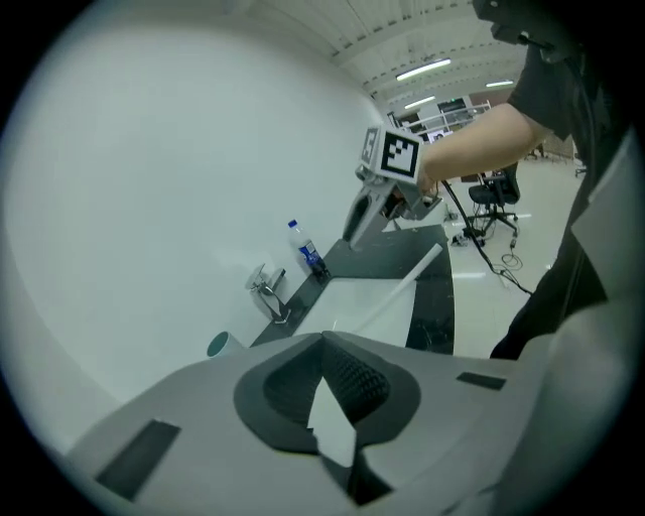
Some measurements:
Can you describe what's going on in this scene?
A fisheye view looks past a grey gripper toward a dark counter with a sink and faucet along a white wall, with a bottle and a light blue-green cup nearby. On the right, a person in dark clothing reaches out with another handheld gripper that carries a black-and-white square marker. Behind them is a bright, open room with an office chair, cables on the floor and ceiling lights.
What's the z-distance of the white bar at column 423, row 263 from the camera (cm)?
approx. 44.0 cm
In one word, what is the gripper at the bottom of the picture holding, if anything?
Nothing
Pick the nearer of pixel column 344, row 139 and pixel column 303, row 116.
pixel column 303, row 116
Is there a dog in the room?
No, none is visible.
